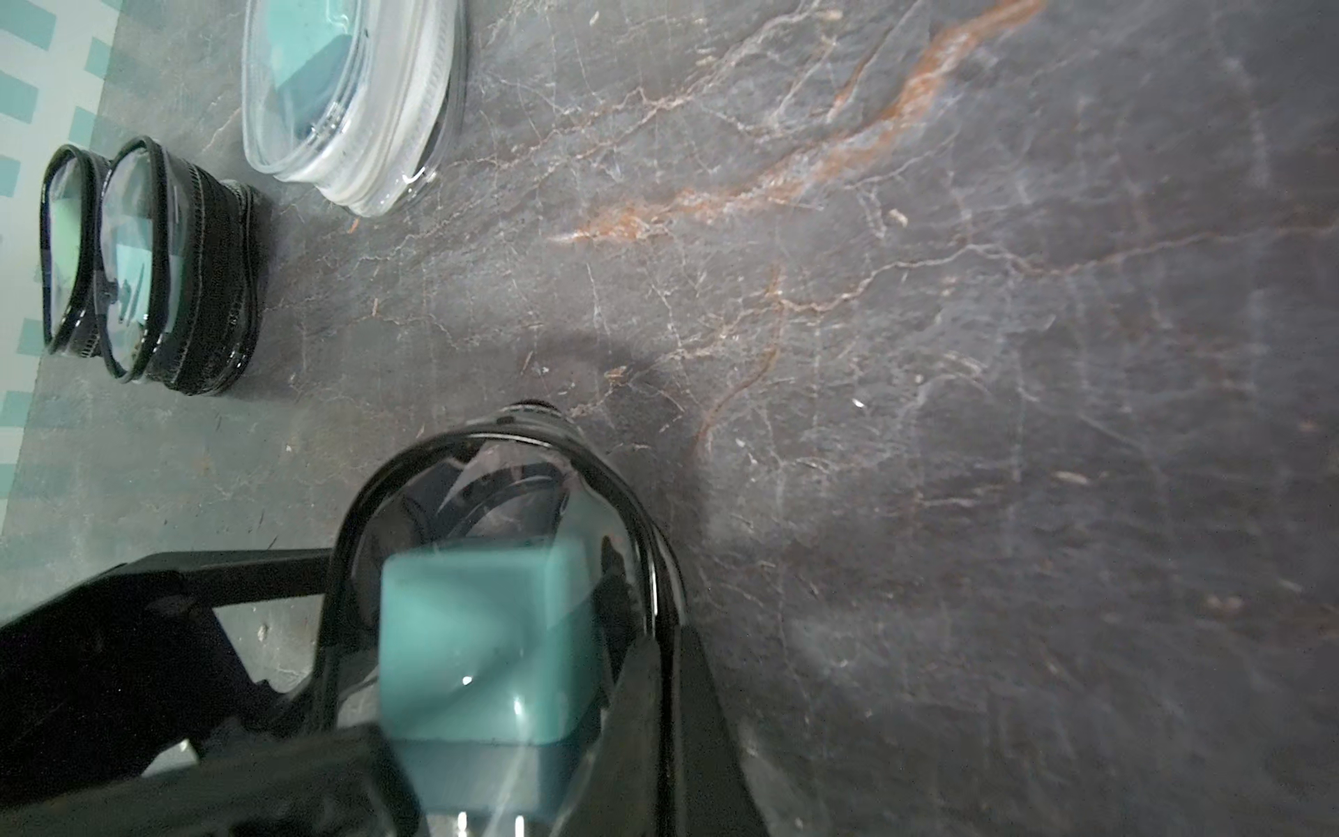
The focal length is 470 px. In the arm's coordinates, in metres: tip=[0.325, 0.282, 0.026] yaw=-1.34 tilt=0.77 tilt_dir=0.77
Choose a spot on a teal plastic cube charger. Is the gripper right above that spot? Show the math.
Teal plastic cube charger: pixel (492, 637)
Going straight down, the gripper lands at: (691, 650)
Error right in the picture ~ -0.025 m
Error up in the picture ~ 0.008 m
Picture right, in the arm's axes = (cos(yaw), sin(yaw)) = (cos(-1.34), sin(-1.34)) = (0.229, -0.973)
Picture up, in the arm's axes = (-sin(yaw), cos(yaw)) = (0.973, 0.229)
Move = error right * picture right + error up * picture up = -0.025 * (0.229, -0.973) + 0.008 * (0.973, 0.229) = (0.002, 0.026) m
New position = tip + move = (0.325, 0.282) + (0.002, 0.026) = (0.327, 0.308) m
Distance to move = sqrt(0.002**2 + 0.026**2) = 0.026 m
Lined up (within 0.02 m)? 0.026 >= 0.02, so no
